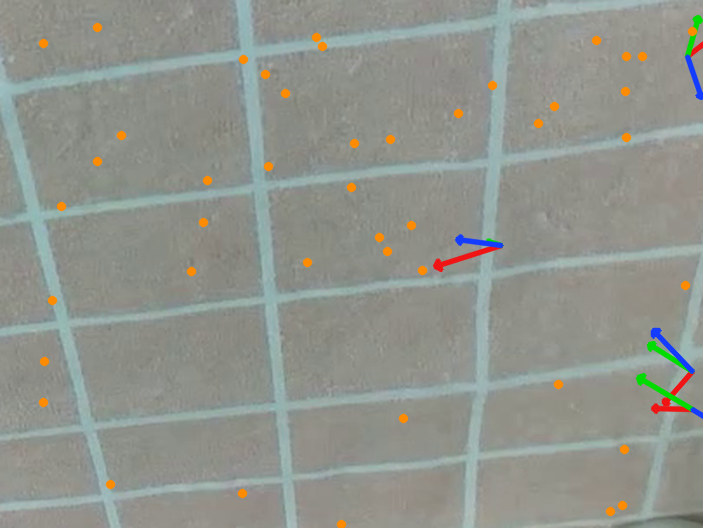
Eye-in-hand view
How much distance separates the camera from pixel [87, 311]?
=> It's about 36.2 cm away.
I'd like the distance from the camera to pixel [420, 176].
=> It's about 34.9 cm away.
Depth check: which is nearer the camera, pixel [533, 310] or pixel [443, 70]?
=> Pixel [443, 70].
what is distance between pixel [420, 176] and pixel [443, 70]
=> Just about 3.2 cm.
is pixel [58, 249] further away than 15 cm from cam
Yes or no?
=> Yes.
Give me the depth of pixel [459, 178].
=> The camera is 35.2 cm from pixel [459, 178].
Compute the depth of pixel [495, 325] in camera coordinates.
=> It's roughly 39.9 cm from the lens.
